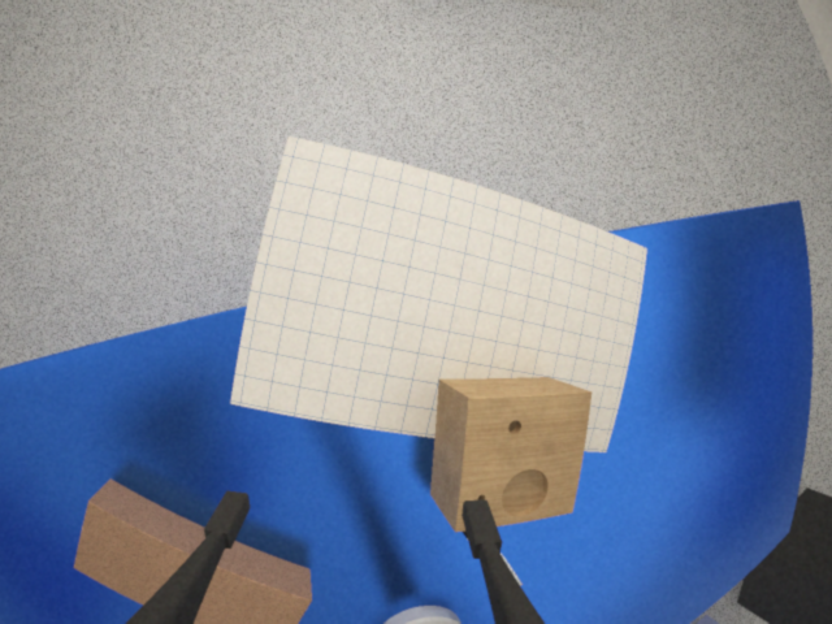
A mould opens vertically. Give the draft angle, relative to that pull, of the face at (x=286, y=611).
Approx. 90°.
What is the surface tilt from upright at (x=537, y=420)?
Approx. 90°.
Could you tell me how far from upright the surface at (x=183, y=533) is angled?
Approx. 0°.
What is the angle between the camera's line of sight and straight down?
Approx. 15°.
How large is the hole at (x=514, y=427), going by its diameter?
Approx. 10 millimetres.
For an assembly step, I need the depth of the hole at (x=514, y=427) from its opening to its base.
Approx. 7 millimetres.
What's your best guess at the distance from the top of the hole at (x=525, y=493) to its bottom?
Approx. 7 millimetres.
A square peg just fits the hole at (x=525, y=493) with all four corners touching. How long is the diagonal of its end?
Approx. 39 millimetres.
